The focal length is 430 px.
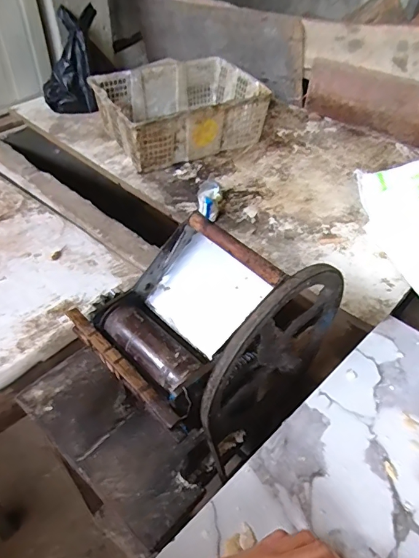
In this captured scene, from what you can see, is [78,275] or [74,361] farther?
[78,275]

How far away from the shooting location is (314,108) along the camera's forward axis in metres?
1.574

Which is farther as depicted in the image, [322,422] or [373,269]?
[373,269]

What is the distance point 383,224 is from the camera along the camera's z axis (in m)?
1.029

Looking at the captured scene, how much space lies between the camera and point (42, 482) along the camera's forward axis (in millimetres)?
1222

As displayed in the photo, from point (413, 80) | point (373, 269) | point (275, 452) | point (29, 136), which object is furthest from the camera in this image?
point (29, 136)

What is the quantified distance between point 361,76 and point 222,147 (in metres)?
0.507

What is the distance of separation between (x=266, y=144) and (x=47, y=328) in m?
0.911

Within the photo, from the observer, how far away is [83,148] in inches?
53.03

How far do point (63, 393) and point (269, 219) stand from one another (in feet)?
2.145

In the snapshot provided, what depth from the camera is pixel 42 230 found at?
111.6 cm

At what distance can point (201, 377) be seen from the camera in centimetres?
50.7

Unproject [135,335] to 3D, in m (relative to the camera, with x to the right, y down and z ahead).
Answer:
(-0.097, 0.074, 0.563)

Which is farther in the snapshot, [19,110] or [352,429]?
[19,110]

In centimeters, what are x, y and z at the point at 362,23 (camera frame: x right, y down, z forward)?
(47.7, -79.8, 135.3)

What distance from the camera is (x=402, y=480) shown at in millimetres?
442

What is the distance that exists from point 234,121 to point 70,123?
0.560 metres

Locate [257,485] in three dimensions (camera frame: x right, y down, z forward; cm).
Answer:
(4.9, 21.3, 44.0)

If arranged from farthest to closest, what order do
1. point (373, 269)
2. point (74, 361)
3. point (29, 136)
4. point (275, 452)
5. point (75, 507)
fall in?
point (29, 136)
point (75, 507)
point (373, 269)
point (74, 361)
point (275, 452)

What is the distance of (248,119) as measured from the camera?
1359 millimetres

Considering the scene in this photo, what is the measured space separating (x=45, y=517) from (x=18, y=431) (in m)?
0.248

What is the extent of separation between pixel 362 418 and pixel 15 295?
2.507 feet

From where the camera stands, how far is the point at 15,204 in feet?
3.931
